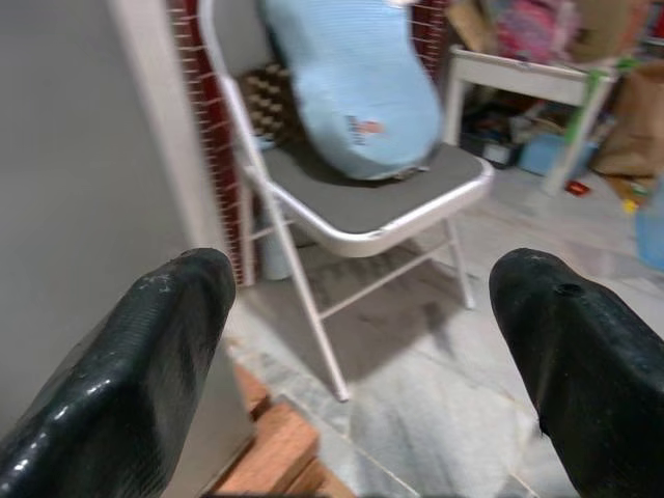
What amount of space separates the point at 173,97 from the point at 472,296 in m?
0.85

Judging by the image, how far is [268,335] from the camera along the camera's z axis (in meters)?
1.06

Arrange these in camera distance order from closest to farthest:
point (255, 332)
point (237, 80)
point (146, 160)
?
1. point (146, 160)
2. point (237, 80)
3. point (255, 332)

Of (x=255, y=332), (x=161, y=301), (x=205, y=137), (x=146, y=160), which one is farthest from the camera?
(x=255, y=332)

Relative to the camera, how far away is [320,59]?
2.455 feet

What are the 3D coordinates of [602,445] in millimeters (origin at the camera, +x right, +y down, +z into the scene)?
(42, 30, 65)

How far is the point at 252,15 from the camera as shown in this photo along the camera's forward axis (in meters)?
0.75

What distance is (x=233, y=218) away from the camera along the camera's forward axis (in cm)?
103.0

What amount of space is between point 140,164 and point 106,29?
0.308 ft

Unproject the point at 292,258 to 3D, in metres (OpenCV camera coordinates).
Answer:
(-0.080, 0.019, 0.834)

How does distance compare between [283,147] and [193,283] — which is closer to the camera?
[193,283]

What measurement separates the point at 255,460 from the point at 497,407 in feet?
1.78

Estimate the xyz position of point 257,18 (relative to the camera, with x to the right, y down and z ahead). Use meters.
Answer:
(-0.134, -0.416, 0.756)

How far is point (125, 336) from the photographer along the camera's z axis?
0.203ft

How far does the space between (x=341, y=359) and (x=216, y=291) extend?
951mm

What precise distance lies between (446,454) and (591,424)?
88.6 cm

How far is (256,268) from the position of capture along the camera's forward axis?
1185 millimetres

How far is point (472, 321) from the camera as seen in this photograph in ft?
3.56

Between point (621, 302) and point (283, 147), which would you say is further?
point (283, 147)

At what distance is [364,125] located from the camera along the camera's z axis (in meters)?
0.77

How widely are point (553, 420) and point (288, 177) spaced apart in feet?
2.58

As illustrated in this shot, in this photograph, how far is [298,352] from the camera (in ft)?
3.36

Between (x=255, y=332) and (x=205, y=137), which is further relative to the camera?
(x=255, y=332)
